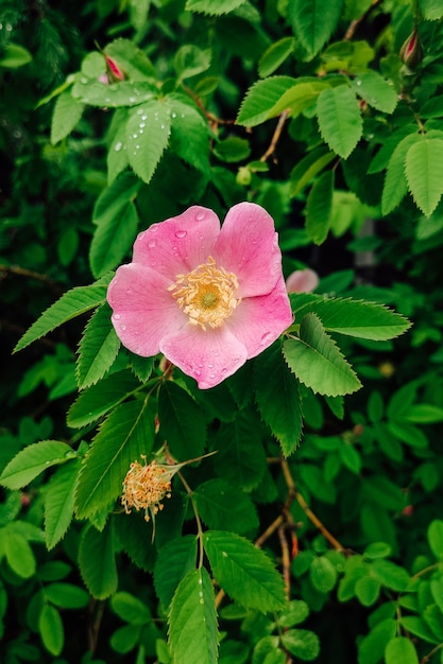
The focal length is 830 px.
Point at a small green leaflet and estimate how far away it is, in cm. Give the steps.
Position in the image: (352, 316)
Edge pixels: (291, 301), (407, 329)
Span in the image = √((407 - 291)² + (329 - 301)²) = 119 px
Real span ≈ 3.6 cm
Distance = focal length · real span / span in the image = 830 · 3.6 / 119 = 25.1 cm
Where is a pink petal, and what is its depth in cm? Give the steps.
Position in the image: (250, 248)
Edge pixels: (240, 203), (258, 294)
Span in the image = √((258 - 240)² + (294 - 203)²) = 93 px
Real span ≈ 2.9 cm
Distance = focal length · real span / span in the image = 830 · 2.9 / 93 = 25.9 cm
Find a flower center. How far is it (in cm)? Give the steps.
Position in the image: (206, 294)
Edge pixels: (177, 275), (232, 312)
Span in the image = √((232 - 177)² + (312 - 275)²) = 66 px
Real span ≈ 2.1 cm
Distance = focal length · real span / span in the image = 830 · 2.1 / 66 = 26.4 cm
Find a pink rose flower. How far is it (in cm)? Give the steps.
Position in the image: (203, 292)
Edge pixels: (122, 343), (277, 243)
Span in the image = √((277 - 122)² + (343 - 243)²) = 184 px
Real span ≈ 5.8 cm
Distance = focal length · real span / span in the image = 830 · 5.8 / 184 = 26.2 cm
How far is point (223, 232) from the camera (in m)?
0.264
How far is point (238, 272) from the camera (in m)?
0.271
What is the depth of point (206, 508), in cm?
27.6
